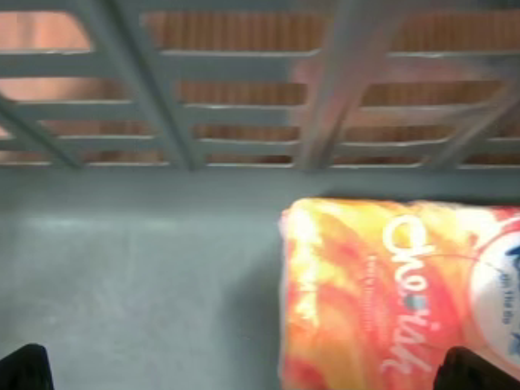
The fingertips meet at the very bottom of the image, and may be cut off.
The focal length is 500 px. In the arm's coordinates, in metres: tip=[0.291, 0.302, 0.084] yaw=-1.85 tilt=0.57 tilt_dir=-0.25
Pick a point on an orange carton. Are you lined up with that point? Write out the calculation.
Orange carton: at (417, 278)
Where the gripper would land: (238, 328)
Offset right in the image ~ 0.045 m
Offset up in the image ~ 0.017 m
Image right, in the arm's axes = (cos(yaw), sin(yaw)) = (cos(-1.85), sin(-1.85)) = (-0.276, -0.961)
Image up, in the arm's axes = (-sin(yaw), cos(yaw)) = (0.961, -0.276)
Move = offset right * image right + offset up * image up = 0.045 * (-0.276, -0.961) + 0.017 * (0.961, -0.276) = (0.004, -0.048) m
Target = tip + move = (0.291, 0.302) + (0.004, -0.048) = (0.295, 0.254) m
Distance to move = sqrt(0.004**2 + (-0.048)**2) = 0.048 m
Lined up (within 0.02 m)? 0.048 >= 0.02, so no
